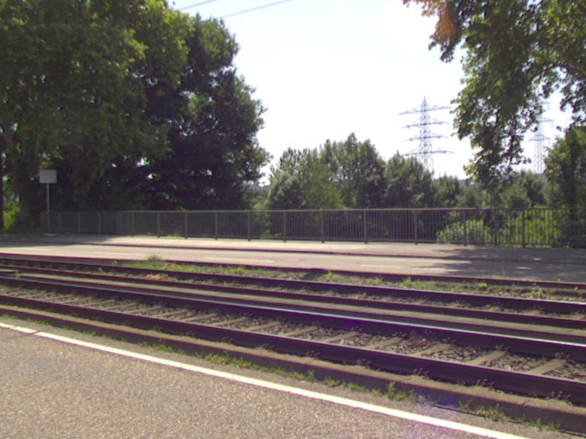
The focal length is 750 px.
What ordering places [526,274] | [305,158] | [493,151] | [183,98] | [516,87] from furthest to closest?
[305,158], [183,98], [493,151], [516,87], [526,274]

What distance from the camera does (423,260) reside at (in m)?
21.0

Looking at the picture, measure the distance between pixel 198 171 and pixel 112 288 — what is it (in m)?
35.6

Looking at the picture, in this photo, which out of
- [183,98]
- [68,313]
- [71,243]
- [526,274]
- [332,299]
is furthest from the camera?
[183,98]

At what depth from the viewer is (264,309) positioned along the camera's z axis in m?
11.3

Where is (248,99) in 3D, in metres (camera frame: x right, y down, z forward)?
(-3.06, -8.19, 52.65)

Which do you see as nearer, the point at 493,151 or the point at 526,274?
the point at 526,274

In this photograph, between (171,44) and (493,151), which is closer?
(493,151)

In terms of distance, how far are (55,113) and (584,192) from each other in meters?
53.1

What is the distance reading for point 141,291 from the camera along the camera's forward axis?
1519 centimetres

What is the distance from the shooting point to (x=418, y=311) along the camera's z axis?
10454 mm

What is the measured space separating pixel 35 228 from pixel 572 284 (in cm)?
3834

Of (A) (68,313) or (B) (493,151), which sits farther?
(B) (493,151)

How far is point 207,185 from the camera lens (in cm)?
5231

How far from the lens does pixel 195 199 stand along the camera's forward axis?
5516cm

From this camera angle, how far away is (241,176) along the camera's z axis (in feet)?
185

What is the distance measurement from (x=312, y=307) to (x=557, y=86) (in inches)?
831

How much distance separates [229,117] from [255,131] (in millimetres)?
4418

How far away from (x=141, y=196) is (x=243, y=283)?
37694 millimetres

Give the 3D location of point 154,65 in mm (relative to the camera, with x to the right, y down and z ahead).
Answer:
(-8716, -9545, 47845)

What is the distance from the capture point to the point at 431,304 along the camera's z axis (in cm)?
1209

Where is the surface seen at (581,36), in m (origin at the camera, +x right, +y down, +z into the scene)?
(10.31, -6.35, 26.00)

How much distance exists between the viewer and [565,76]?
28228mm
